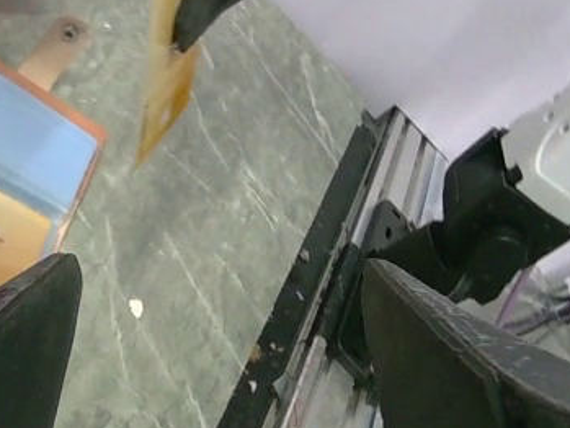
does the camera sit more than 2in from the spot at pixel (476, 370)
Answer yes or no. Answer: Yes
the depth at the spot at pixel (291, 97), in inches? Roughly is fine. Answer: Around 23in
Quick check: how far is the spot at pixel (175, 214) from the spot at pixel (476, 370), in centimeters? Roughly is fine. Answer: Around 32cm
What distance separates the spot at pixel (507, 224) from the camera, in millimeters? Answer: Around 411mm
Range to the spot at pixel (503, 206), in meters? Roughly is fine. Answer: Around 0.40m
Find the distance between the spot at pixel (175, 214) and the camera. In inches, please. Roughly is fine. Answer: Around 16in
